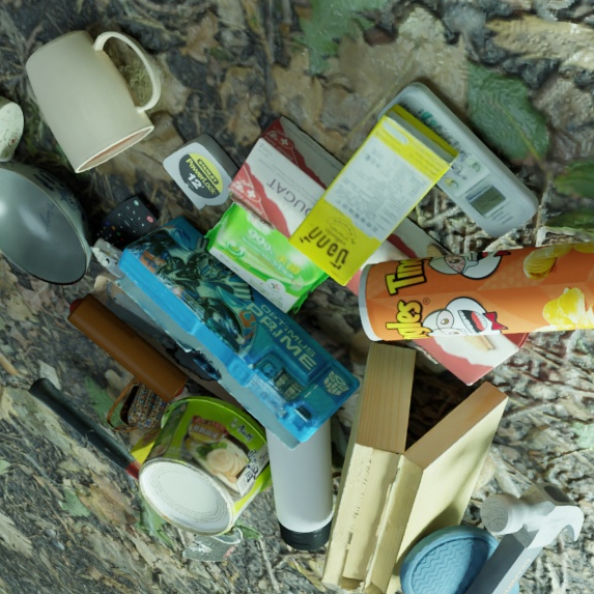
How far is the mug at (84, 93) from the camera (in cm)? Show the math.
Endpoints: (62, 35), (129, 148)
Real size ~ 11.6 cm
Size in the image = sqrt((129 - 62)**2 + (148 - 35)**2) = 131 px
Focal length ~ 950 px
Distance from the camera = focal length * real size / size in the image = 950 * 11.6 / 131 = 84.1 cm
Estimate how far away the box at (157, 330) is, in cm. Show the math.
Endpoints: (98, 239), (237, 403)
Real size ~ 22.9 cm
Size in the image = sqrt((237 - 98)**2 + (403 - 239)**2) = 215 px
Distance from the camera = focal length * real size / size in the image = 950 * 22.9 / 215 = 101.2 cm
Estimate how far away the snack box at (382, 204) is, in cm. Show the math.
Endpoints: (429, 128), (313, 263)
Real size ~ 13.7 cm
Size in the image = sqrt((429 - 313)**2 + (263 - 128)**2) = 178 px
Distance from the camera = focal length * real size / size in the image = 950 * 13.7 / 178 = 73.1 cm
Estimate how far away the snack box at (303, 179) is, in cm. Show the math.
Endpoints: (251, 150), (507, 359)
Real size ~ 27.8 cm
Size in the image = sqrt((507 - 251)**2 + (359 - 150)**2) = 330 px
Distance from the camera = focal length * real size / size in the image = 950 * 27.8 / 330 = 80.0 cm
